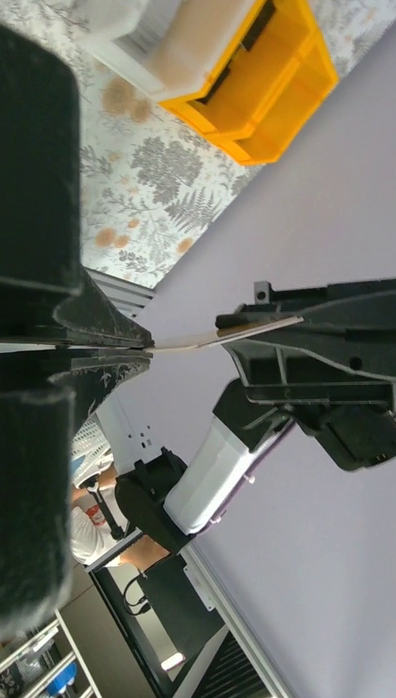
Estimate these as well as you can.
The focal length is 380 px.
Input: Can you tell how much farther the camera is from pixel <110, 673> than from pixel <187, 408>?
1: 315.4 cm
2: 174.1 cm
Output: 1
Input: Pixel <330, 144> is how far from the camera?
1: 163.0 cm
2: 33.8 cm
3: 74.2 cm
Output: 3
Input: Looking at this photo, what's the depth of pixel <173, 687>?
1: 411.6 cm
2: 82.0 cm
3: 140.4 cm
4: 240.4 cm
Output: 1
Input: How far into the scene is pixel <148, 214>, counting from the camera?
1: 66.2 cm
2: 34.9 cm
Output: 1
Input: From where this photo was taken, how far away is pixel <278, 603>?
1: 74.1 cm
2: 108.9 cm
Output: 1
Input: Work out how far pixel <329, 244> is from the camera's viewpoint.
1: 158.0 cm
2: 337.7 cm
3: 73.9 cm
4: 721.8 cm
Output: 3
